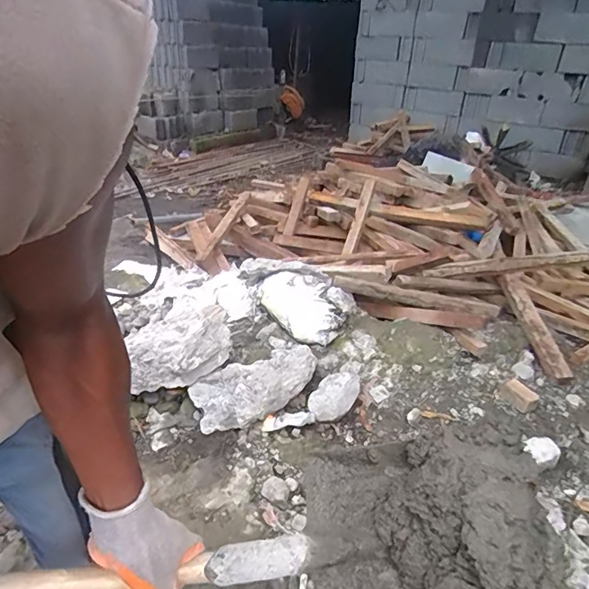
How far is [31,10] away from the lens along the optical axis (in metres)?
0.140

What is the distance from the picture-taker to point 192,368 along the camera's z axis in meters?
1.258

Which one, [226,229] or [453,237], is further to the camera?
[226,229]

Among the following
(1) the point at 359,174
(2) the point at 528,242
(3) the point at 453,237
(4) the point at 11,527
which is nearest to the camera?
(4) the point at 11,527

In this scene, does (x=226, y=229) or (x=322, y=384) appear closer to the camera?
(x=322, y=384)

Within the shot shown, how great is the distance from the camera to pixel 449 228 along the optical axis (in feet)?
6.637

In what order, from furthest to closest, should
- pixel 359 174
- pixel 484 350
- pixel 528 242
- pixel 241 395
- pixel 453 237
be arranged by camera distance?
pixel 359 174
pixel 528 242
pixel 453 237
pixel 484 350
pixel 241 395

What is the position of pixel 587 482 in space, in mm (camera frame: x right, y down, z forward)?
(758, 486, 1158)

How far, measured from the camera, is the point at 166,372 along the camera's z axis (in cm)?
125.9

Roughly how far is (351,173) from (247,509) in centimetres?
204.4

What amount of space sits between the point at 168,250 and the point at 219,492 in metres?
1.466

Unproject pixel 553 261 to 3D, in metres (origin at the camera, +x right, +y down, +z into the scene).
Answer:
(1.031, -0.133, 1.783)

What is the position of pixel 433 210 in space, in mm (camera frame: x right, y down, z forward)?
(661, -398, 2130)

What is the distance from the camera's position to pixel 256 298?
1716mm

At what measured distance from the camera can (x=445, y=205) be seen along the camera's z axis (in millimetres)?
2225

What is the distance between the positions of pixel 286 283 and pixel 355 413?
1.792 ft

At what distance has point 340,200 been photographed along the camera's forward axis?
2.236 meters

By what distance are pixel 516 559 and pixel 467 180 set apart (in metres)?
2.481

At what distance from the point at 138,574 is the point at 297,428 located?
82.1 cm

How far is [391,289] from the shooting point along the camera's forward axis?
5.397 feet

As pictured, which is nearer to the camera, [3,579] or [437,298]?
[3,579]

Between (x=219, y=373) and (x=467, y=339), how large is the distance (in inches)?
32.76

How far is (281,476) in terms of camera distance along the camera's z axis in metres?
1.109
